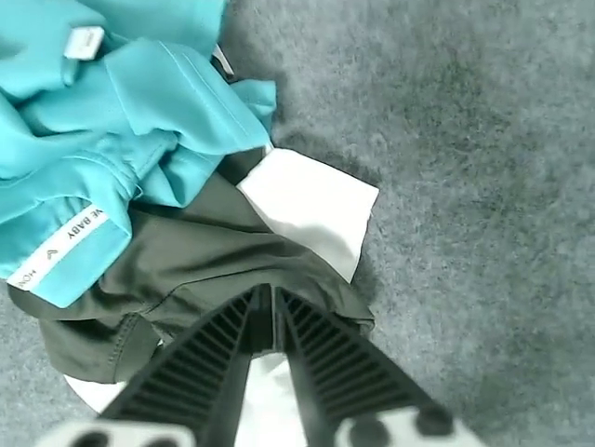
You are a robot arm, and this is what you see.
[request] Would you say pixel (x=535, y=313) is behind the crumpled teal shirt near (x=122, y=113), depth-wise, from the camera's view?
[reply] Yes.
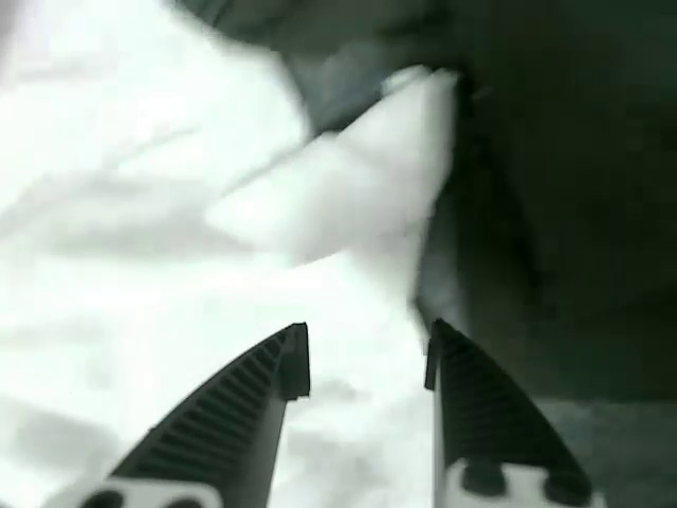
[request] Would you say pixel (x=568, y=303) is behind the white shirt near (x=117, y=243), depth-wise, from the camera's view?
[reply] No.
